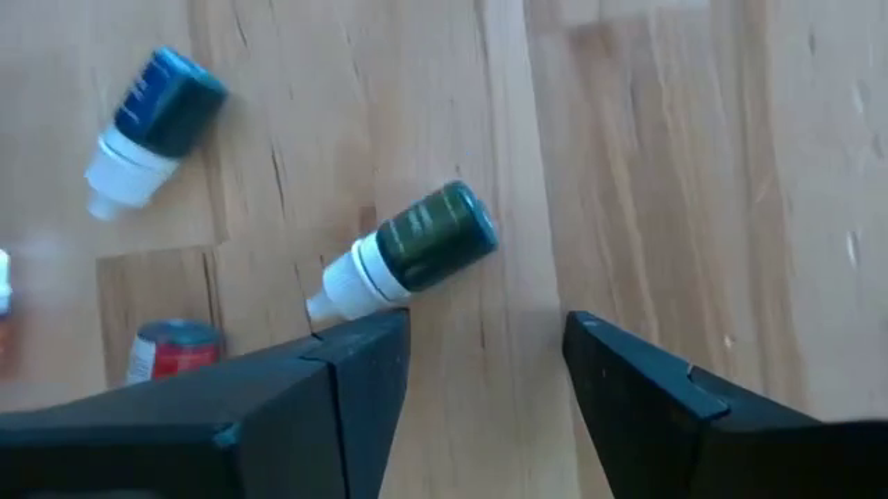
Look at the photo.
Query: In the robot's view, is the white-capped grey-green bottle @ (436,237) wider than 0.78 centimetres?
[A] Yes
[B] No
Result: A
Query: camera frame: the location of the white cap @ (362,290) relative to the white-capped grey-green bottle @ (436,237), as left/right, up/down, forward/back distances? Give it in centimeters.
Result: 1.8 centimetres to the left, 1.3 centimetres down and 0.7 centimetres forward
